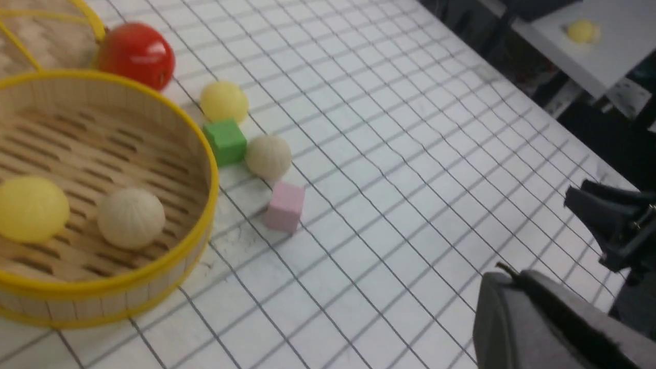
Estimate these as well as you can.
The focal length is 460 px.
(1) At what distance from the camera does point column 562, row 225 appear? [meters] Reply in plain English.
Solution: The distance between the lens and point column 562, row 225 is 0.663 meters.
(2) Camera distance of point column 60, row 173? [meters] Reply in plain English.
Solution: The depth of point column 60, row 173 is 0.422 meters.
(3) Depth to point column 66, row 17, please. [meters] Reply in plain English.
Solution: Along the camera's viewing axis, point column 66, row 17 is 0.537 meters out.
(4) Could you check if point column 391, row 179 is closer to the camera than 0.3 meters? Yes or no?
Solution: No
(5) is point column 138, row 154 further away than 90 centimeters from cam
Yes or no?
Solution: No
